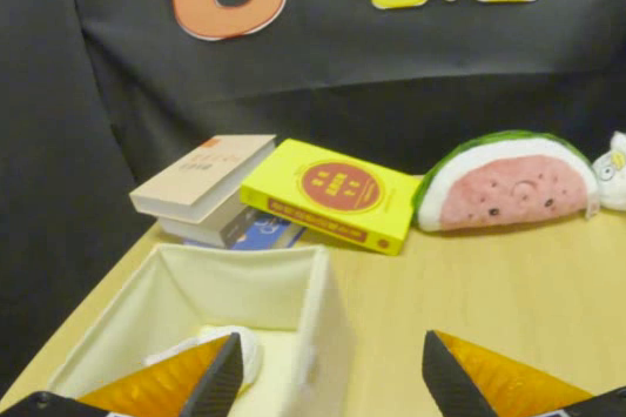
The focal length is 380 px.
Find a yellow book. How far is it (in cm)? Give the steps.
Pixel: (334, 193)
Endpoints: (256, 167), (410, 219)
Size in pixels = sqrt((410 - 256)^2 + (219 - 167)^2) = 163 px
Physical size: about 26.0 cm
Depth = focal length * physical size / size in pixels = 380 * 26.0 / 163 = 60.6 cm
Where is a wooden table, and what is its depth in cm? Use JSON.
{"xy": [542, 283], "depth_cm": 42.5}
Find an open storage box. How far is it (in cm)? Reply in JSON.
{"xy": [295, 401], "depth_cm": 20.2}
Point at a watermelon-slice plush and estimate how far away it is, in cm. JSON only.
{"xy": [505, 186], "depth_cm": 50.8}
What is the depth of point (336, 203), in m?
0.557
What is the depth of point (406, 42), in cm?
71.9
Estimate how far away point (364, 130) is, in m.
0.816
